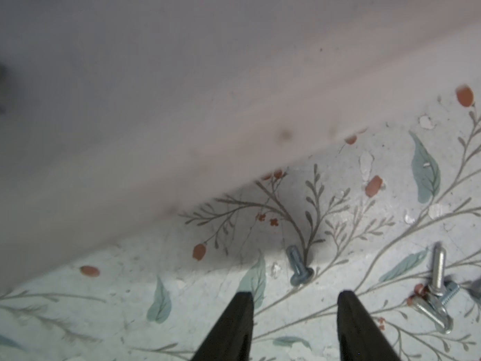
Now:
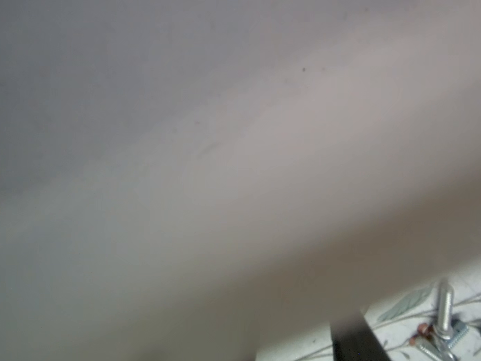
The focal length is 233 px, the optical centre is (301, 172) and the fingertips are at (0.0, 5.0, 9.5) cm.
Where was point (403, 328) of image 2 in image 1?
[402, 288]
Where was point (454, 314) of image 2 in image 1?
[447, 276]
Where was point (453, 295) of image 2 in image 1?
[445, 257]
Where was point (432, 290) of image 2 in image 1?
[427, 253]
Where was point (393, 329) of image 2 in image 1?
[393, 289]
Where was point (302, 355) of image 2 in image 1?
[311, 313]
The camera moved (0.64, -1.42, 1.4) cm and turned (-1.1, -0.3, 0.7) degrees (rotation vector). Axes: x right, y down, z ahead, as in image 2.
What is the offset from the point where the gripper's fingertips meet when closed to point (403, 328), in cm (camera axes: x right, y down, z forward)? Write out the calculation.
Match in image 1: (402, 288)
Lens distortion: small
With the camera's turn undone = (402, 288) rotated by (1.1, 0.3, -0.7) degrees = (404, 281)
Parallax in y = 281 − 328 = -47 px
Pixels from centre = 281 − 172 = 109 px
Depth = (focal length × move down − pixels from centre × move ahead) ÷ parallax = (233 × (-1.42) − 109 × 1.4) ÷ (-47) = (-330.86 − 152.6) ÷ (-47) = -483.46 ÷ (-47) = 10.3 cm
Right of the camera ≈ 4.6 cm
Down from the camera ≈ 6.5 cm
From the fingertips = (right, down, depth) − fingertips = (4.6, 6.5, 10.3) − (0.0, 5.0, 9.5) = (4.6, 1.5, 0.8) cm
Between the fingers? maybe
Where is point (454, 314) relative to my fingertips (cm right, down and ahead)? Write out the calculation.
Match in image 1: (447, 276)
Lens distortion: small
With the camera's turn undone = (447, 276) rotated by (1.1, 0.3, -0.7) degrees = (449, 269)
Parallax in y = 269 − 314 = -45 px
Pixels from centre = 269 − 172 = 97 px
Depth = (focal length × move down − pixels from centre × move ahead) ÷ parallax = (233 × (-1.42) − 97 × 1.4) ÷ (-45) = (-330.86 − 135.8) ÷ (-45) = -466.66 ÷ (-45) = 10.4 cm
Right of the camera ≈ 6.9 cm
Down from the camera ≈ 6.0 cm
From the fingertips = (right, down, depth) − fingertips = (6.9, 6.0, 10.4) − (0.0, 5.0, 9.5) = (6.9, 1.0, 0.9) cm
Between the fingers? no
